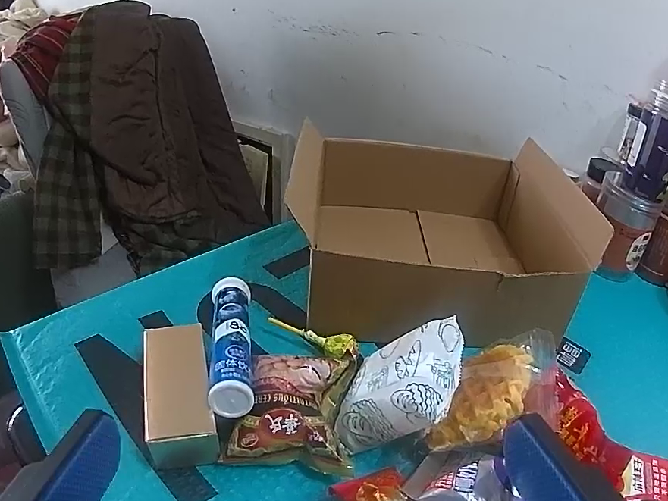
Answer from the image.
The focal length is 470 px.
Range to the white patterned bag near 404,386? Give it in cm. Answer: Close to 26.2 centimetres.
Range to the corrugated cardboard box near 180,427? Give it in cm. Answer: Close to 26.2 centimetres.
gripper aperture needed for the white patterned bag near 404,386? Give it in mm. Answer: Roughly 88 millimetres.
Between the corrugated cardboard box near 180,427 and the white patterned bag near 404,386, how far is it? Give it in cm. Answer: Best guess: 13.5 centimetres.
